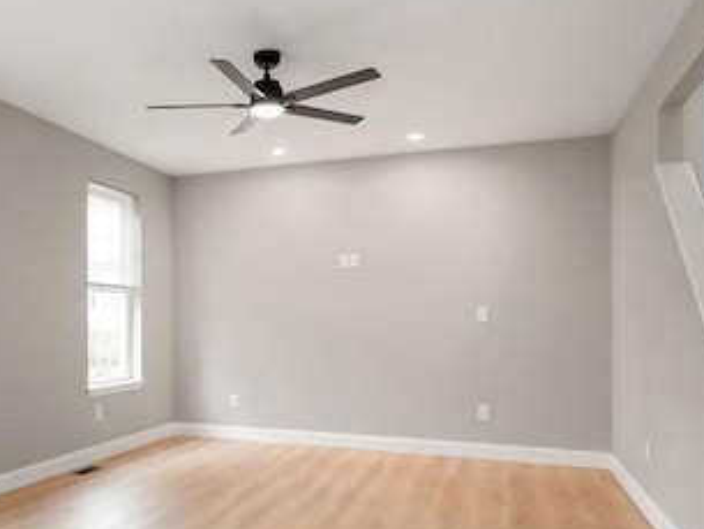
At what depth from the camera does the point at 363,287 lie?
21.1ft

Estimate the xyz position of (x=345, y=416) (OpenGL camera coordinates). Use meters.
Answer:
(-0.10, -1.39, -6.35)

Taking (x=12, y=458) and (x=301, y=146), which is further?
(x=301, y=146)

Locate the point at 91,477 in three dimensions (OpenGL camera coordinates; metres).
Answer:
(-1.93, -1.58, -4.78)

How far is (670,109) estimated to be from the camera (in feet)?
14.1

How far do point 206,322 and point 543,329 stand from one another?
3.01 metres

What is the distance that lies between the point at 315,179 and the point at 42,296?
2.84 metres

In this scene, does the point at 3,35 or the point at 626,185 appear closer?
the point at 3,35

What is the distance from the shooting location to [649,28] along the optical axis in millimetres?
4004

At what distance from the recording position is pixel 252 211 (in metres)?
6.70

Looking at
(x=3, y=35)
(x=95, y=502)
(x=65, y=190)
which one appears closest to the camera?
(x=3, y=35)

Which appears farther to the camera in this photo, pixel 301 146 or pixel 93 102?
pixel 301 146

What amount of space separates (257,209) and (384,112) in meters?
1.97

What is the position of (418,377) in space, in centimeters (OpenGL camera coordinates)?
(53, -100, -625)

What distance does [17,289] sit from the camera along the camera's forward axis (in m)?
4.45

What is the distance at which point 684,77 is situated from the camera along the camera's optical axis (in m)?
3.81

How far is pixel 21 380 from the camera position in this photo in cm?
444

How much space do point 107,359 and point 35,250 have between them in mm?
1448

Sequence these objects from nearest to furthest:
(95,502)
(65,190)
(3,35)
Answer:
(3,35), (95,502), (65,190)

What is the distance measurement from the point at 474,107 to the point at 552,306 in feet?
6.12

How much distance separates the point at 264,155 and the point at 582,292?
9.37 ft

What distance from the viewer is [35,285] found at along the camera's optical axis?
15.3 ft

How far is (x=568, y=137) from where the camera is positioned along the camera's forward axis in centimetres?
618
